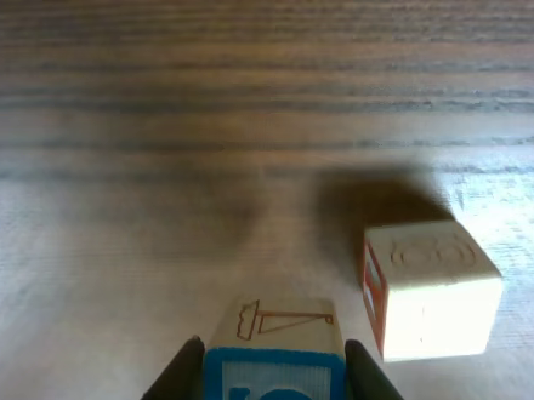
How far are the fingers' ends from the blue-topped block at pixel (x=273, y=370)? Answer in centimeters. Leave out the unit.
1.6

